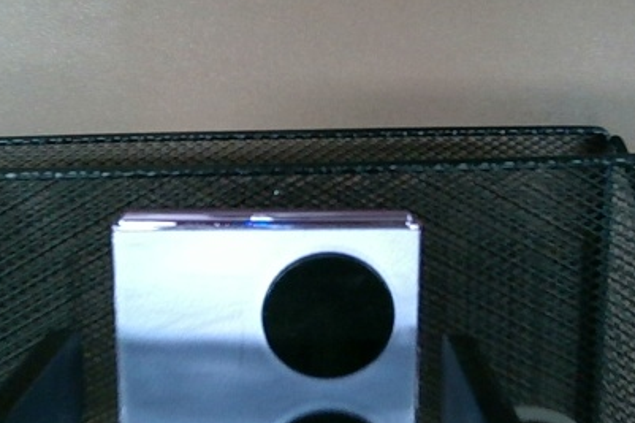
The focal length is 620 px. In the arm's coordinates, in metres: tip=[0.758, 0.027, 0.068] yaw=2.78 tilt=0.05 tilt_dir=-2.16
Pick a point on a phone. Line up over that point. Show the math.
Phone: pixel (265, 355)
Spot straight below the gripper: (267, 349)
Error right in the picture ≈ 0.000 m
Error up in the picture ≈ 0.004 m
Picture right, in the arm's axes = (cos(yaw), sin(yaw)) = (cos(2.78), sin(2.78)) = (-0.935, 0.354)
Picture up, in the arm's axes = (-sin(yaw), cos(yaw)) = (-0.354, -0.935)
Move = error right × picture right + error up × picture up = 0.000 × (-0.935, 0.354) + 0.004 × (-0.354, -0.935) = (-0.001, -0.004) m
Goal = tip + move = (0.758, 0.027) + (-0.001, -0.004) = (0.757, 0.023) m
Length of the move = √((-0.001)² + (-0.004)²) = 0.004 m
Already lined up (within 0.02 m)? 0.004 < 0.02, so yes
